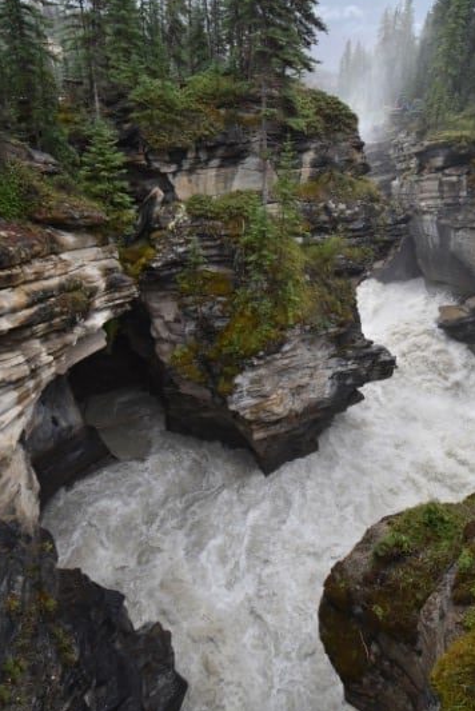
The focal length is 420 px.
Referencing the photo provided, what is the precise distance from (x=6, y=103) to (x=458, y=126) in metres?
32.5

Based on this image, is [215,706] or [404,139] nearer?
[215,706]

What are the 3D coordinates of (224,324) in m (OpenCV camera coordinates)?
(-0.44, -1.20, 15.77)

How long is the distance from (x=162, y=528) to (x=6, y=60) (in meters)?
18.1

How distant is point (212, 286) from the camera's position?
1589 centimetres

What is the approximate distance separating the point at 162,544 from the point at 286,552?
4.28 m

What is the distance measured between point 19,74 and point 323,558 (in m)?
19.7

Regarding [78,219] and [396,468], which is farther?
[396,468]

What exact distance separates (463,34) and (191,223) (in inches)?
1556

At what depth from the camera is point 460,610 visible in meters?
5.39

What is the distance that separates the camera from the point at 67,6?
20.5m

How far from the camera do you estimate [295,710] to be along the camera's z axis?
36.7 feet

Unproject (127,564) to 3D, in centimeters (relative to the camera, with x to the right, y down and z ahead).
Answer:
(-357, 684, 1438)

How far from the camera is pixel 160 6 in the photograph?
2846cm

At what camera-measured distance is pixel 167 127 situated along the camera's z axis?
1653cm

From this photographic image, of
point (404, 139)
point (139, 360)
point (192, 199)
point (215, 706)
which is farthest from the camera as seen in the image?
point (404, 139)

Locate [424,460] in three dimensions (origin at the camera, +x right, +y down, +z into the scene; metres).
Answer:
(8.17, 4.55, 17.79)

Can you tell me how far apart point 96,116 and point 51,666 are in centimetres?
1729

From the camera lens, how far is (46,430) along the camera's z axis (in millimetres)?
14702

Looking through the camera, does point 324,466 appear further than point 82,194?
Yes

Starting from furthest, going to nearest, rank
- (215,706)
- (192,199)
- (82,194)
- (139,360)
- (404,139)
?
(404,139), (139,360), (192,199), (82,194), (215,706)

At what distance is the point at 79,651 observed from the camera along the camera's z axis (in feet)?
30.4

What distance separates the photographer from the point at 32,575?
9.39 meters
